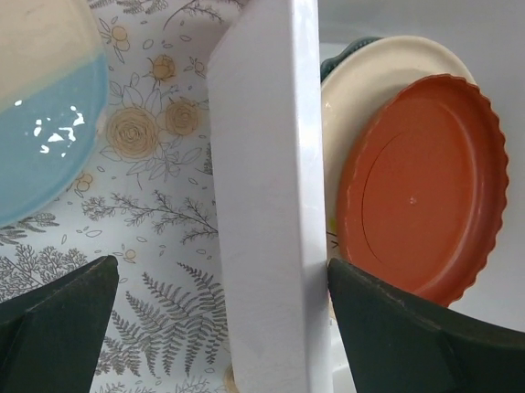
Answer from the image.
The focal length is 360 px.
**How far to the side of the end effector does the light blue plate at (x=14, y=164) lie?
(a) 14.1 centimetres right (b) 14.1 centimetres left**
b

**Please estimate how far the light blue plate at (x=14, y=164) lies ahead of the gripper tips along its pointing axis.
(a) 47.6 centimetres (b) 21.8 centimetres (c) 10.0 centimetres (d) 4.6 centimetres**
c

